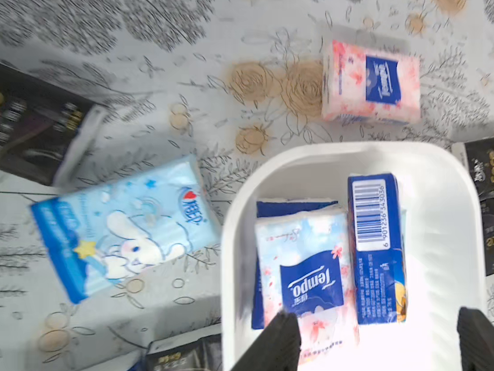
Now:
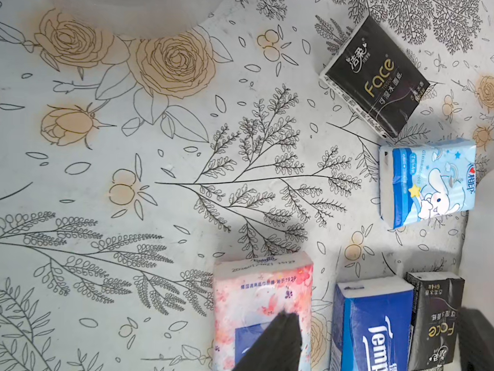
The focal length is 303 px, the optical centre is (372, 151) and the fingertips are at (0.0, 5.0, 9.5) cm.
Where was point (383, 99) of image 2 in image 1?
out of view
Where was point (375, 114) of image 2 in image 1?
out of view
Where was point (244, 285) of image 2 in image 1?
out of view
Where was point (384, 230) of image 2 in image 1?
[107, 297]
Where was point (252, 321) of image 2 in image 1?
out of view
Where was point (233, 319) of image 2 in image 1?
out of view
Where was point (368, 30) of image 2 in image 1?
out of view
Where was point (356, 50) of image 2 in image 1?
out of view
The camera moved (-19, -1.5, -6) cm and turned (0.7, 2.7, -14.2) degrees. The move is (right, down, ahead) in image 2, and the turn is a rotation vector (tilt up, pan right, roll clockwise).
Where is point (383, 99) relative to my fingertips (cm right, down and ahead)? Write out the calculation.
Same point in image 1: out of view, so can't triangulate
Estimated depth ~ 19.8 cm
Right of the camera ~ 0.7 cm
Down from the camera ~ -3.2 cm
Offset = (right, down, depth) - fingertips = (0.7, -3.2, 19.8) - (0.0, 5.0, 9.5) = (0.7, -8.2, 10.3) cm
Between the fingers? no
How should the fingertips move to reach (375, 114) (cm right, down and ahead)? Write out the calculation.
Same point in image 1: out of view, so can't triangulate
Estimated depth ~ 19.9 cm
Right of the camera = (x - centre x) * depth / focal length = (375 - 372) * 19.9 / 303 = 0.2 cm
Down from the camera = (y - centre y) * depth / focal length = (114 - 151) * 19.9 / 303 = -2.4 cm
Offset = (right, down, depth) - fingertips = (0.2, -2.4, 19.9) - (0.0, 5.0, 9.5) = (0.2, -7.4, 10.4) cm
Between the fingers? no
